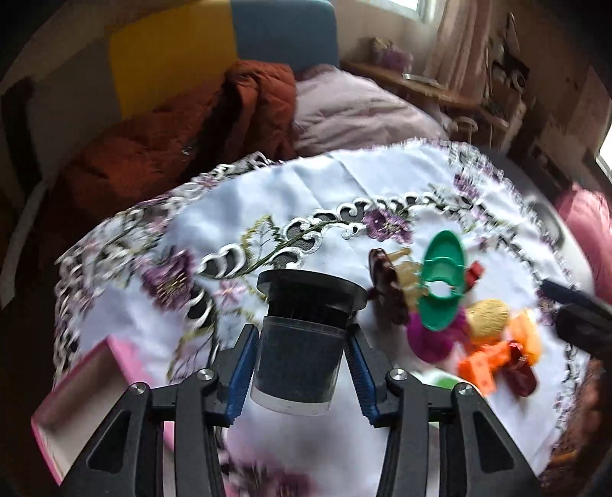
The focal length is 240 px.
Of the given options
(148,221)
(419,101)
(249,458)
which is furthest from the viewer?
(419,101)

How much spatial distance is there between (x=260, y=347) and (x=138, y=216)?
0.228 m

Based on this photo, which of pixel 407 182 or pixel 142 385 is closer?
pixel 142 385

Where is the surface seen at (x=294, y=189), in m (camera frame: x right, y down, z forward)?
(-0.008, -0.090, 0.263)

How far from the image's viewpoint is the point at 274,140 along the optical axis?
416 mm

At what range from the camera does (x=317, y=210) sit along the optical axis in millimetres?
247

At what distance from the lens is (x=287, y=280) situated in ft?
0.342

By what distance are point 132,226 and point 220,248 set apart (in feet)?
0.397

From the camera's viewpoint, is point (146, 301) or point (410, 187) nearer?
point (146, 301)

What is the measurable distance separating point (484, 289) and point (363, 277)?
0.153 metres

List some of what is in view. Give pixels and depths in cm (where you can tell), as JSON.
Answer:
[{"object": "brown hair clip", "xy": [388, 291], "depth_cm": 15.2}, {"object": "rust jacket", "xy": [184, 145], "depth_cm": 37.0}, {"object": "pillow", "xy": [356, 111], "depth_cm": 41.1}, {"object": "white embroidered tablecloth", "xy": [306, 191], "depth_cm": 26.2}, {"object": "pink box", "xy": [88, 398]}, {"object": "black lid", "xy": [312, 287], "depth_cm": 10.3}]

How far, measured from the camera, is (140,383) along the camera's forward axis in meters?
0.065

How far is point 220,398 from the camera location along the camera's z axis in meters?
0.069

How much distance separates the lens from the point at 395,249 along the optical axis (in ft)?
0.743

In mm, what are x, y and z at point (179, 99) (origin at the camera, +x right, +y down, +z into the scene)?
(-313, -434, 434)

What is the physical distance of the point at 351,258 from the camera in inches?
8.56

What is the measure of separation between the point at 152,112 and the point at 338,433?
0.728 metres

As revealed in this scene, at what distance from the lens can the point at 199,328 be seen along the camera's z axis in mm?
173
